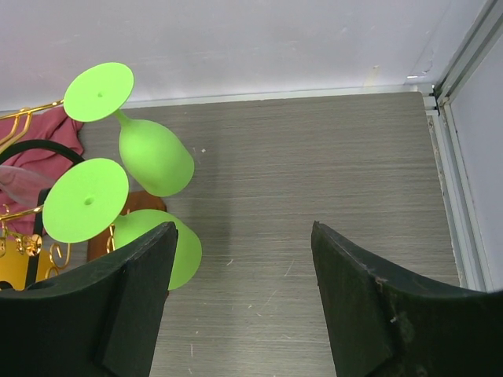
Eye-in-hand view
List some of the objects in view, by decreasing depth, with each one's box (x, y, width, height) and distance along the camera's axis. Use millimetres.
1. red cloth: [0, 106, 83, 128]; 608 mm
2. brown wooden board: [87, 191, 80, 71]; 537 mm
3. green wine glass: [64, 62, 130, 134]; 363 mm
4. black curved handle: [0, 139, 85, 26]; 306 mm
5. green wine glass: [113, 209, 89, 82]; 298 mm
6. green wine glass: [42, 158, 87, 85]; 250 mm

